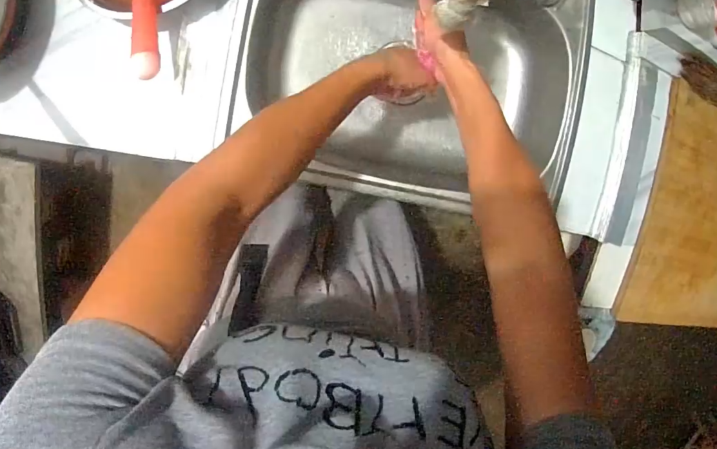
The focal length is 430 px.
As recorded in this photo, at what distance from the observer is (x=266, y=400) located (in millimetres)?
219

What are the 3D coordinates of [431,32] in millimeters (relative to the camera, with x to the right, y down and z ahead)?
(92, -222, 460)

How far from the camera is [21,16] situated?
0.466 m

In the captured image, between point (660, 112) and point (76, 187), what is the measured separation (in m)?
1.591

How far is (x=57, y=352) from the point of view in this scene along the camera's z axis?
0.171 meters

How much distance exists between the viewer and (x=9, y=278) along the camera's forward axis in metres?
0.834

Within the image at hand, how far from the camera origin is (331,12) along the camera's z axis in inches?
25.91

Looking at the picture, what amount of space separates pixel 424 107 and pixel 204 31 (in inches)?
15.29

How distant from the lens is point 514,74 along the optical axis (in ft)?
2.225

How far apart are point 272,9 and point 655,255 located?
78.0 cm

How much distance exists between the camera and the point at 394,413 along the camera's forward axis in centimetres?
24.6

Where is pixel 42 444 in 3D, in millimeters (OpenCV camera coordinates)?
(-132, 101, 129)

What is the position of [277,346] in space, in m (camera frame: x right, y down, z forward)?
(-0.049, 0.077, 0.257)

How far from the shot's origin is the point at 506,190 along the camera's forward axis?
0.384 meters

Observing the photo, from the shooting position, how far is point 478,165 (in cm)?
40.9

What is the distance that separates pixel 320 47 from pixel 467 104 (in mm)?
340
